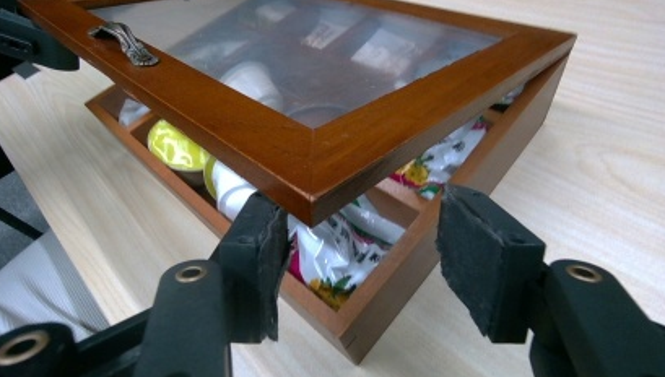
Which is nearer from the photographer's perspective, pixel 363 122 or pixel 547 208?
pixel 363 122

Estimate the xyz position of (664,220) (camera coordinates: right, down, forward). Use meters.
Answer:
(0.169, 0.016, 0.179)

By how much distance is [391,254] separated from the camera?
0.451 ft

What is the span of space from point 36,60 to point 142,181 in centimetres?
9.9

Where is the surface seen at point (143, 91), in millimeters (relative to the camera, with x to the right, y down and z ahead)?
(-62, -32, 115)

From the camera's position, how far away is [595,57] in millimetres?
260

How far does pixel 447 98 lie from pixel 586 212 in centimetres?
13.1

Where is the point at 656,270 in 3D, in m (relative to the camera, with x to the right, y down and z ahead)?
(0.152, 0.039, 0.165)

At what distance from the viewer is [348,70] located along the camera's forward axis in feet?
0.54

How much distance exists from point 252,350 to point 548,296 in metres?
0.15

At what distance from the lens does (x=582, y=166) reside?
20.7cm

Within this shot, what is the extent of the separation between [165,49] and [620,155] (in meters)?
0.26

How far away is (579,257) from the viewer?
0.574 feet

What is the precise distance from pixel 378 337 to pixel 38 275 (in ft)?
1.05

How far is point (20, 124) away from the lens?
1.184 feet

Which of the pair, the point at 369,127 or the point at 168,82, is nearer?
the point at 369,127

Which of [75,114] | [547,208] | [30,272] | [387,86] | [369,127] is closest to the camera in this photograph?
[369,127]

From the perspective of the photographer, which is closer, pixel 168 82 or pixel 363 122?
pixel 363 122

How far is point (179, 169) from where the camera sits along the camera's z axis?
0.22m

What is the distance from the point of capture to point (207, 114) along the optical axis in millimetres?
98

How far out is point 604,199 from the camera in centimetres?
19.2

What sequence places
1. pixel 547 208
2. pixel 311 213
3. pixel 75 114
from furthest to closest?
pixel 75 114 > pixel 547 208 > pixel 311 213

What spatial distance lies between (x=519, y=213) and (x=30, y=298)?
0.38 metres
